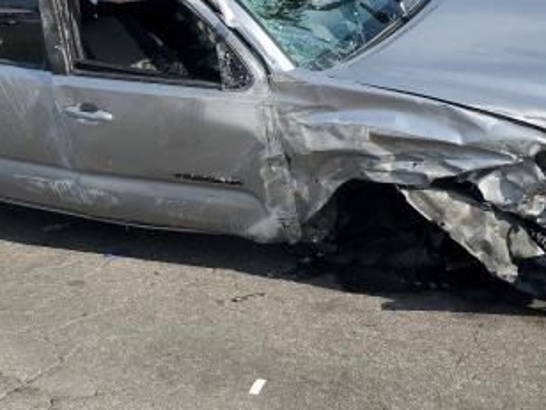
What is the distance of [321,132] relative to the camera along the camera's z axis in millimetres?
4190

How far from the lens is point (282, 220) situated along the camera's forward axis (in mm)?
4454

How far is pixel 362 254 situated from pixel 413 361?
33.9 inches

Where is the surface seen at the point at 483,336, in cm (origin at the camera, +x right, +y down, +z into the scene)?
(88, 55, 415)

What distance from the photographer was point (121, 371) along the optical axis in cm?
405

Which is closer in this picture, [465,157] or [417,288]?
[465,157]

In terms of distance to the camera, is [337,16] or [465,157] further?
[337,16]

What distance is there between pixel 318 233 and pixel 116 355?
1042mm

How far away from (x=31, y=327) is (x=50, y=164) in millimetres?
954

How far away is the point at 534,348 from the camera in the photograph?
401cm

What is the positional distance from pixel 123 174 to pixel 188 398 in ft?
4.80

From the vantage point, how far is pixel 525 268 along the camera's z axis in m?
4.05

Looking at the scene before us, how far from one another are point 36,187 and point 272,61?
1.65 metres

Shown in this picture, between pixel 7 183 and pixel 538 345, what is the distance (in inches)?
116

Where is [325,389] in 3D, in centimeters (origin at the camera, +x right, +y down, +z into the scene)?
(20, 71, 380)

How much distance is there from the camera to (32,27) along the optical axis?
4.98 m

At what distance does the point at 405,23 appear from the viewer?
15.6 feet

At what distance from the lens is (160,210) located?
481 centimetres

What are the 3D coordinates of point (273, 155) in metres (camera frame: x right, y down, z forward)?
(0.00, -0.22, 4.36)

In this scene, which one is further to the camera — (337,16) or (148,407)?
(337,16)

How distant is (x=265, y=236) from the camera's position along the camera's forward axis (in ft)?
14.9
